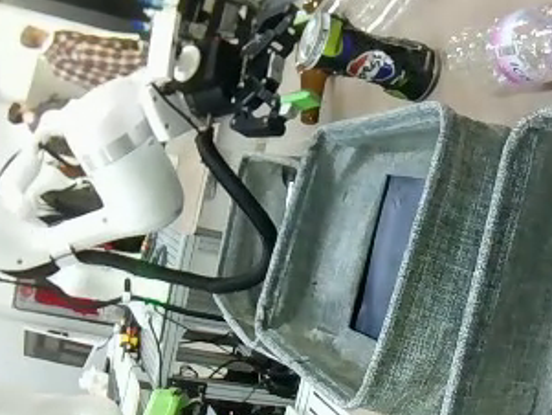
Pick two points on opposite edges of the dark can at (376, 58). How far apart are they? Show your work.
Actual size ≈ 14.0 cm
Edge pixels: (301, 36), (437, 77)
Size in the image = √((437 − 301)² + (77 − 36)²) = 142 px
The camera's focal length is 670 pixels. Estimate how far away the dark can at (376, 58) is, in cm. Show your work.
Depth = focal length × actual size ÷ size in the image = 670 × 14.0 ÷ 142 = 66.1 cm
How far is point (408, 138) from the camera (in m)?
0.58
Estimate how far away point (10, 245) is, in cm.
73.7
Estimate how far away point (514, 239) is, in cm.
37.8
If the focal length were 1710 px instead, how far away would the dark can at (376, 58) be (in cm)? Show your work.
Depth = focal length × actual size ÷ size in the image = 1710 × 14.0 ÷ 142 = 168.6 cm
